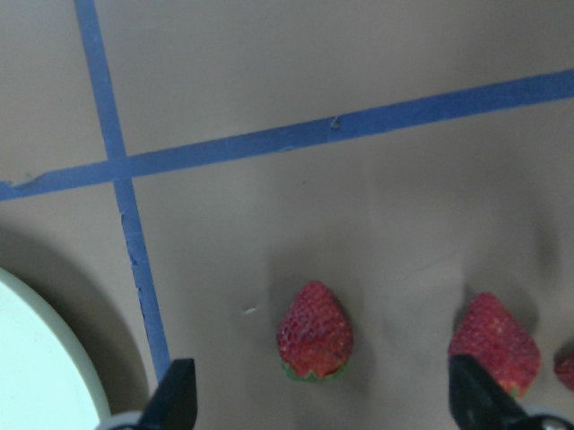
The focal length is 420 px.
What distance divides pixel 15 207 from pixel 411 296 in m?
0.190

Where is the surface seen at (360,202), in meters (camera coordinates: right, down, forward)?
(0.029, -0.005, 0.168)

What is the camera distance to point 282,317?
185 mm

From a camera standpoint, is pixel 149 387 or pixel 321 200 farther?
pixel 149 387

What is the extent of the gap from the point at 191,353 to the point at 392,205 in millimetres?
115

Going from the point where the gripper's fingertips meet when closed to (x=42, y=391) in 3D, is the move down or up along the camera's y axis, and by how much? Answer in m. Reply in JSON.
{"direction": "down", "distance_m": 0.032}

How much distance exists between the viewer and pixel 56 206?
0.197 meters

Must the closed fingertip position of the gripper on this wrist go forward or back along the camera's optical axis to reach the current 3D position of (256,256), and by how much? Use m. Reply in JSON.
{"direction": "forward", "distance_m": 0.022}

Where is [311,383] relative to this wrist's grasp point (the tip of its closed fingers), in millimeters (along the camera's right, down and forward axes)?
(-2, 18, 27)

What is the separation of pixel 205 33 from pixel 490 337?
0.523 ft

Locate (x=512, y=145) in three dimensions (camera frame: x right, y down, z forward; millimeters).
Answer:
(83, -26, 154)

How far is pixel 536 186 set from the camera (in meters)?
0.154

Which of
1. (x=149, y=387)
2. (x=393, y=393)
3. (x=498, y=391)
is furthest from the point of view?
(x=149, y=387)

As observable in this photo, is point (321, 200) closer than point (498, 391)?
No

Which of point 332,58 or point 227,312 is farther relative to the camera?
point 227,312

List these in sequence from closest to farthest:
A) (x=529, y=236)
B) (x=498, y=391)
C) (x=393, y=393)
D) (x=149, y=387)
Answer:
(x=498, y=391) → (x=529, y=236) → (x=393, y=393) → (x=149, y=387)

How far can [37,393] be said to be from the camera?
214 millimetres

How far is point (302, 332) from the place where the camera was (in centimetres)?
15.8

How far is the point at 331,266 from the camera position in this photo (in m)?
0.176

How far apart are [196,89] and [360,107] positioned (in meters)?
0.068

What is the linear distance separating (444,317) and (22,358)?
20.6cm

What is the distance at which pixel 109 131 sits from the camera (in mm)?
185

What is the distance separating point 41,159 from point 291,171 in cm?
11.9

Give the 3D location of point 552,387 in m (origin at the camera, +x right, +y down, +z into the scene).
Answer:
(0.107, 0.069, 0.167)

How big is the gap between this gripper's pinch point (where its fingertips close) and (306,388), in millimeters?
35

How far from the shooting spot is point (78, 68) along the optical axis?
183mm

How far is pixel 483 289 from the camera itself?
0.541ft
